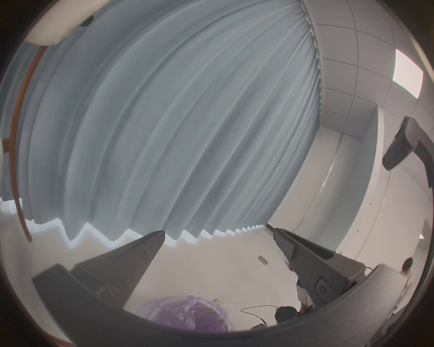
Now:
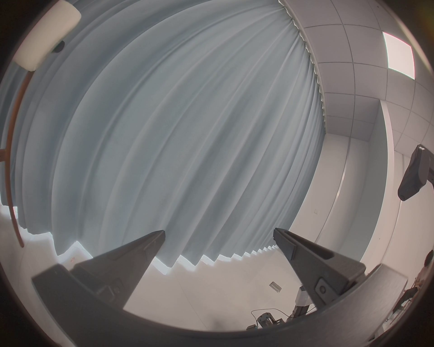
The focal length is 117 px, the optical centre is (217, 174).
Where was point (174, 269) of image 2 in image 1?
[179, 242]
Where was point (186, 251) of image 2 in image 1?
[189, 225]
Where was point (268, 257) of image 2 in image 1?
[256, 234]
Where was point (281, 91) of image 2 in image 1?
[284, 85]
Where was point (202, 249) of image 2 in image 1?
[202, 224]
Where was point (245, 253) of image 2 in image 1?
[237, 229]
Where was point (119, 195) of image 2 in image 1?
[138, 175]
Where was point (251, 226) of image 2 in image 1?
[244, 204]
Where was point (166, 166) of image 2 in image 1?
[180, 148]
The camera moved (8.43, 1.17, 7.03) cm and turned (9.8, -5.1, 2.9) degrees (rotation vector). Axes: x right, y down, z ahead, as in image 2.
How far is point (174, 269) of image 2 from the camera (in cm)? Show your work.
In image 1: (179, 242)
Lens distortion: too large to triangulate
Depth: about 57.1 cm
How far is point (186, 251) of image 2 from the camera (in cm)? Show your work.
In image 1: (189, 225)
Lens distortion: too large to triangulate
Depth: about 68.3 cm
